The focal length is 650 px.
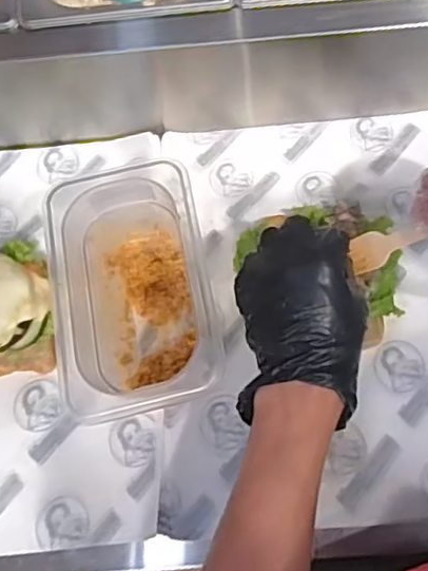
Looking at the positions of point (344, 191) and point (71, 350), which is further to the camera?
point (344, 191)

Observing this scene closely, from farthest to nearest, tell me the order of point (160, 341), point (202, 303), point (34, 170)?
point (34, 170)
point (160, 341)
point (202, 303)

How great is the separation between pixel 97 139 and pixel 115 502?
1.074 feet

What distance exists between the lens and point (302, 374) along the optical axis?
1.358 ft

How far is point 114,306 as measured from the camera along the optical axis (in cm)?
54.4

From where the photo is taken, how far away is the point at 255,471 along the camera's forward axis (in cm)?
40.9

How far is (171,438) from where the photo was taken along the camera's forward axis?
1.845 feet

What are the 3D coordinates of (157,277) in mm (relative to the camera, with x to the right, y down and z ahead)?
(-48, -9, 579)

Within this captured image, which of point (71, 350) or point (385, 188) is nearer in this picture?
point (71, 350)

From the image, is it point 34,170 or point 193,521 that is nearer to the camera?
point 193,521

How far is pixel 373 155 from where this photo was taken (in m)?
0.60

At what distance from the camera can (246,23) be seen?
2.064 feet

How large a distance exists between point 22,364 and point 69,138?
220 millimetres

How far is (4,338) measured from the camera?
0.56 meters

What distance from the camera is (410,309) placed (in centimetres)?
56.2

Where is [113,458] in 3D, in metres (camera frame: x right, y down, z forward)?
(-0.079, 0.137, 0.566)

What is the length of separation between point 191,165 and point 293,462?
323 millimetres

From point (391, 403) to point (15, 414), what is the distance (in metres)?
0.31

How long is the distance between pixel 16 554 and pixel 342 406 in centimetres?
30.2

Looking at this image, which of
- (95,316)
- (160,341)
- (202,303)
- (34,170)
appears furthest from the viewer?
(34,170)

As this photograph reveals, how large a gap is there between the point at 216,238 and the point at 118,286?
0.10 m

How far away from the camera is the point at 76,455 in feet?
1.88

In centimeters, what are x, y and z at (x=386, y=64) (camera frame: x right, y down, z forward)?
(17.2, -22.0, 61.4)
